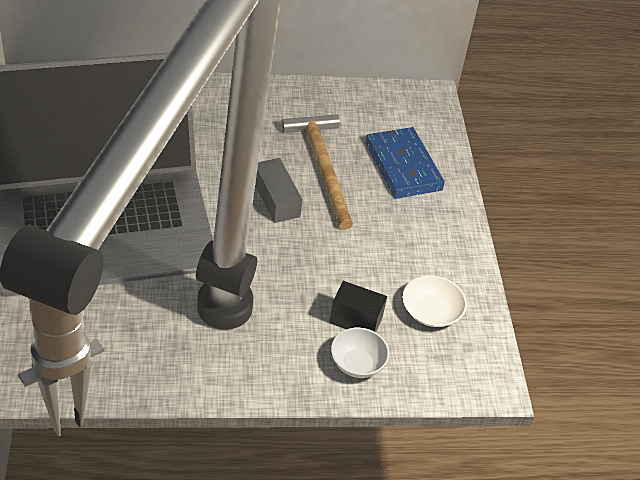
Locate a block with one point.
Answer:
(278, 190)

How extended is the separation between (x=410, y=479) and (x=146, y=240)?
2.751 feet

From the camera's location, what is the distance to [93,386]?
1.600 m

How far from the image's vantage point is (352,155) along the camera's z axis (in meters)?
2.007

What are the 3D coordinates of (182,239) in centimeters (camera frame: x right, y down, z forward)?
(-23.6, -0.1, 180.4)

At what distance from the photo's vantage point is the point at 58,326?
1.059 metres

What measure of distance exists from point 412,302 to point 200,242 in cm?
37.6

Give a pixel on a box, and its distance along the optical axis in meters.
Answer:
[357, 307], 1.678 meters

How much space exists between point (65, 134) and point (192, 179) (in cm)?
23.7

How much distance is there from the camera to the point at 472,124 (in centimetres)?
305.9

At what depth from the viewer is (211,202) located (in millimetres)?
1887

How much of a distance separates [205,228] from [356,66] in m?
0.539

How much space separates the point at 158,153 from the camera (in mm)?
1129

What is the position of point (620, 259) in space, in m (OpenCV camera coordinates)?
(0.785, 0.051, 2.746)

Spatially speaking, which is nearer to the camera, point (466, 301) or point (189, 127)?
point (466, 301)

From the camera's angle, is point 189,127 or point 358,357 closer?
point 358,357

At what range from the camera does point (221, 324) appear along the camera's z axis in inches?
66.24

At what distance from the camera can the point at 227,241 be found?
5.194 ft

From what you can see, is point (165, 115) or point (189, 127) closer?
point (165, 115)
